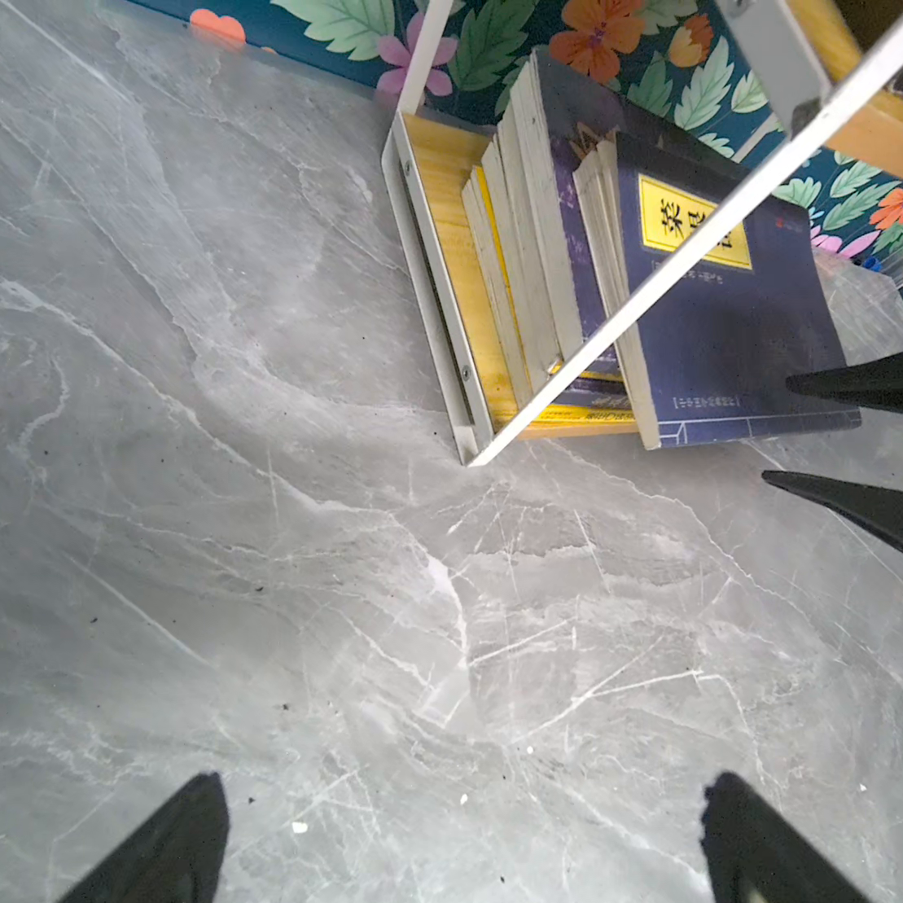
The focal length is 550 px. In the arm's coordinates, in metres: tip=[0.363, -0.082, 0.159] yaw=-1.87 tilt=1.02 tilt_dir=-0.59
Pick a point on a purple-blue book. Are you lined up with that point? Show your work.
Purple-blue book: at (565, 127)
Going straight down, the gripper lands at: (302, 810)
Error right in the picture: about 0.066 m
Error up in the picture: about 0.276 m
Picture right, in the arm's axes = (cos(yaw), sin(yaw)) = (cos(-1.87), sin(-1.87)) = (-0.295, -0.956)
Picture up, in the arm's axes = (-sin(yaw), cos(yaw)) = (0.956, -0.295)
Move = error right * picture right + error up * picture up = 0.066 * (-0.295, -0.956) + 0.276 * (0.956, -0.295) = (0.244, -0.145) m
Goal = tip + move = (0.363, -0.082) + (0.244, -0.145) = (0.607, -0.227) m
Length of the move = sqrt(0.244^2 + (-0.145)^2) = 0.284 m
Lined up (within 0.02 m)? 0.284 >= 0.02, so no
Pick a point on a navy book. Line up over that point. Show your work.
Navy book: at (726, 322)
Going straight down, the gripper lands at: (302, 810)
Error right in the picture: about 0.164 m
Error up in the picture: about 0.204 m
Picture right, in the arm's axes = (cos(yaw), sin(yaw)) = (cos(-1.87), sin(-1.87)) = (-0.295, -0.956)
Picture up, in the arm's axes = (-sin(yaw), cos(yaw)) = (0.956, -0.295)
Move = error right * picture right + error up * picture up = 0.164 * (-0.295, -0.956) + 0.204 * (0.956, -0.295) = (0.147, -0.217) m
Goal = tip + move = (0.363, -0.082) + (0.147, -0.217) = (0.510, -0.299) m
Length of the move = sqrt(0.147^2 + (-0.217)^2) = 0.262 m
Lined up before the move (within 0.02 m)? 0.262 >= 0.02, so no
